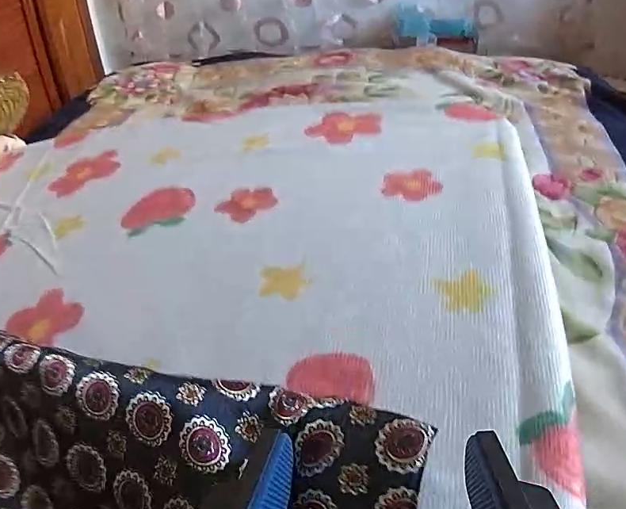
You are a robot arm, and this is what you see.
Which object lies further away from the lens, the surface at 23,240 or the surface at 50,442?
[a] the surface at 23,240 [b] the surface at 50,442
a
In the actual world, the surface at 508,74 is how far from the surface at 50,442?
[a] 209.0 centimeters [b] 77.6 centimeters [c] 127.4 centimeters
c
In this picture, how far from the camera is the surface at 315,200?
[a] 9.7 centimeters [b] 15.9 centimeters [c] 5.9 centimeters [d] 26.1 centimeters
d
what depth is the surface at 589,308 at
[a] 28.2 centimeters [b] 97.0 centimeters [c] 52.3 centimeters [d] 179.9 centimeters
c
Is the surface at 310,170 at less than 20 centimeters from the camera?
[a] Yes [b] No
b
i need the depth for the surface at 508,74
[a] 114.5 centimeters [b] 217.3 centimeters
a
